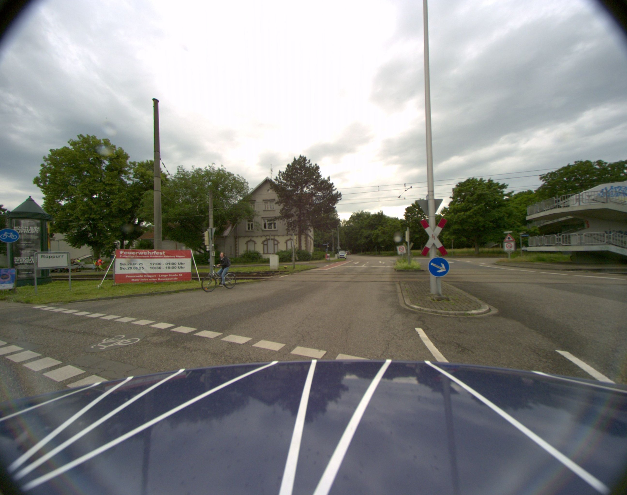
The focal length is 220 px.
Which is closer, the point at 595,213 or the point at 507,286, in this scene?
the point at 507,286

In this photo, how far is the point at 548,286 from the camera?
31.9ft

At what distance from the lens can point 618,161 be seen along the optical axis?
33508mm

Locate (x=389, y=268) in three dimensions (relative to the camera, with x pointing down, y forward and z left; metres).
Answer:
(1.67, 19.77, -6.69)

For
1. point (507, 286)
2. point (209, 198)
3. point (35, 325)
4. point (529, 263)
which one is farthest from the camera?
point (209, 198)

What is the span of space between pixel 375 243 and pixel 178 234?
52.9m

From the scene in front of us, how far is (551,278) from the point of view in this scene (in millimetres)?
11742

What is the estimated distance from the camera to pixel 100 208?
1414 inches

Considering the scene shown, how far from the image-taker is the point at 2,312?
7264 mm

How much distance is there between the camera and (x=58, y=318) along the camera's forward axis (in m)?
6.20

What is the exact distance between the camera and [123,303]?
8.22 m

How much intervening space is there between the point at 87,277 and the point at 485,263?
39281 mm

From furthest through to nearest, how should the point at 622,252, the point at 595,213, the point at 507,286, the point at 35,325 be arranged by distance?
the point at 595,213
the point at 622,252
the point at 507,286
the point at 35,325

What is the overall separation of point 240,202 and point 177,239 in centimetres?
1063

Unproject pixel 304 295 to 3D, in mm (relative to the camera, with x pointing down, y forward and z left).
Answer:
(1779, 8508, 406)

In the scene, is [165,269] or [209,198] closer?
[165,269]

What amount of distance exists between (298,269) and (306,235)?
19500 mm

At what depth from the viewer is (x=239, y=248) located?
40.0 metres

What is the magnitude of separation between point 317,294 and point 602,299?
29.1 ft

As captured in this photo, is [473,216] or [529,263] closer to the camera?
[529,263]

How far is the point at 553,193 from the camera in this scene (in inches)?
1598

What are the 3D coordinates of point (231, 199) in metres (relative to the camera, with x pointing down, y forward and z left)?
(-7.29, 31.64, 11.89)

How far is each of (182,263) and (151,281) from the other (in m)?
1.73
